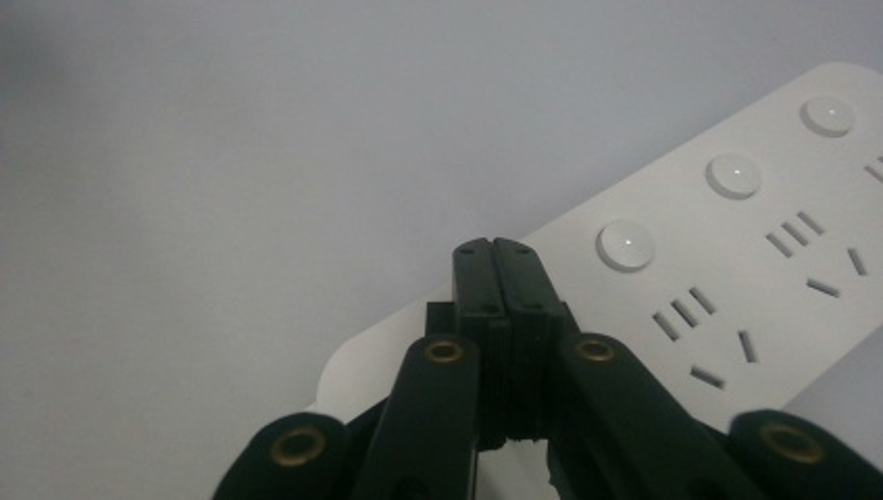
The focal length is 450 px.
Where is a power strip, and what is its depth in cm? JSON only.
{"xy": [713, 263], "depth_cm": 12.0}
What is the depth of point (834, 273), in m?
0.119
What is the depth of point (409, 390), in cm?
6.2
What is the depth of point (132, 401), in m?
0.134
